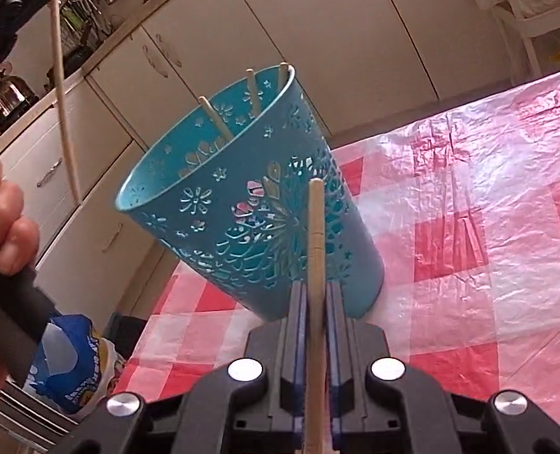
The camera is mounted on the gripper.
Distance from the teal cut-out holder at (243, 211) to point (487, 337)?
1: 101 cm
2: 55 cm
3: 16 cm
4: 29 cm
3
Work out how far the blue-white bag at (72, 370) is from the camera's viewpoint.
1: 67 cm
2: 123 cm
1
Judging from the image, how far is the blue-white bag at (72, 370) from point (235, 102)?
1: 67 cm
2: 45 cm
1
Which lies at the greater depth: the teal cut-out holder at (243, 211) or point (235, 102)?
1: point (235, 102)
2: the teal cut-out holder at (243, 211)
1
